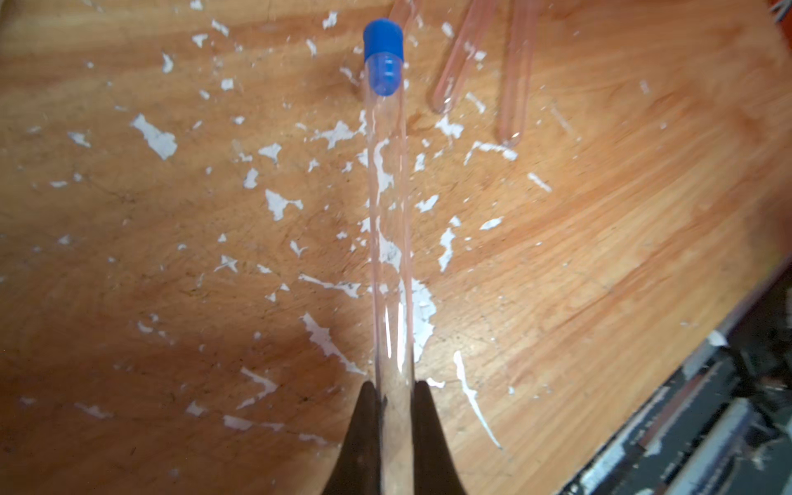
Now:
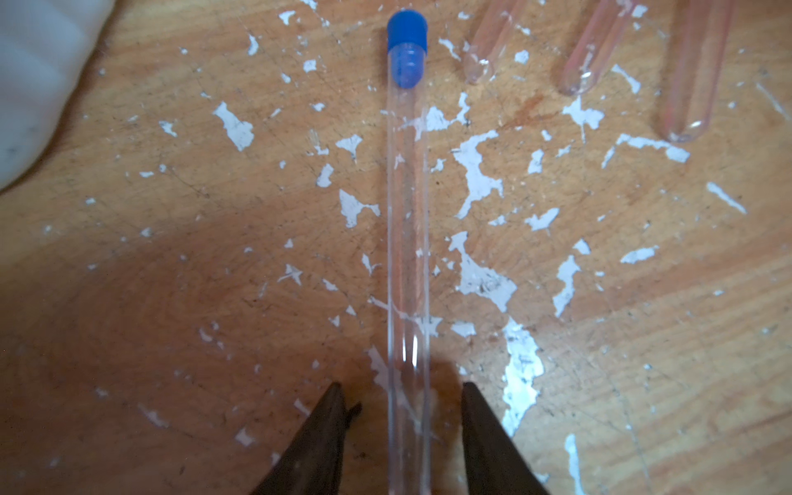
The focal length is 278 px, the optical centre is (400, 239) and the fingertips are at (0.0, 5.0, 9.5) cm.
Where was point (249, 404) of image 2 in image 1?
[197, 380]
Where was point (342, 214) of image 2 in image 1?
[269, 209]
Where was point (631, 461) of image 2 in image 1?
[496, 361]
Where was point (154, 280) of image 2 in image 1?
[79, 284]
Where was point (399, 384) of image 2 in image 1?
[328, 339]
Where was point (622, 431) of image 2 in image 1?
[489, 342]
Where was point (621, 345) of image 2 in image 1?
[484, 285]
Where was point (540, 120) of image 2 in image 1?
[420, 132]
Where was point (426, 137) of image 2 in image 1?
[336, 145]
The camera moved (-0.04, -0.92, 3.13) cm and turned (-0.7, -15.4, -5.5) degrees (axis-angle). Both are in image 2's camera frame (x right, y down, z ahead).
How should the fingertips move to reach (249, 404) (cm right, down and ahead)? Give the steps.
Match in image 1: (197, 380)
Lens distortion: small
Corrected for the turn = (197, 380) rotated by (0.7, 15.4, 5.5) degrees = (285, 342)
Disparity in y = 342 − 404 = -62 px
Pixels from centre = 342 − 239 = 103 px
Depth = (focal length × move down − pixels from centre × move ahead) / disparity = (278 × (-0.92) − 103 × 3.13) / (-62) = (-255.76 − 322.39) / (-62) = -578.15 / (-62) = 9.3 cm
Right of the camera ≈ -5.1 cm
Down from the camera ≈ 5.2 cm
From the fingertips = (right, down, depth) − fingertips = (-5.1, 5.2, 9.3) − (0.0, 5.0, 9.5) = (-5.1, 0.2, -0.2) cm
If I closed now, would that point be between the fingertips? no
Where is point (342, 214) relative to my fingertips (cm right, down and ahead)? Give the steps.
Match in image 1: (269, 209)
Lens distortion: small
Corrected for the turn = (269, 209) rotated by (0.7, 15.4, 5.5) degrees = (355, 200)
Disparity in y = 200 − 214 = -14 px
Pixels from centre = 200 − 239 = -39 px
Depth = (focal length × move down − pixels from centre × move ahead) / disparity = (278 × (-0.92) − (-39) × 3.13) / (-14) = (-255.76 − (-122.07)) / (-14) = -133.69 / (-14) = 9.5 cm
Right of the camera = (x − centre x) × depth / focal length = (342 − 400) × 9.5 / 278 = -2.0 cm
Down from the camera = (y − centre y) × depth / focal length = (214 − 239) × 9.5 / 278 = -0.9 cm
From the fingertips = (right, down, depth) − fingertips = (-2.0, -0.9, 9.5) − (0.0, 5.0, 9.5) = (-2.0, -5.9, 0.0) cm
If I closed now, would that point be between the fingertips? no
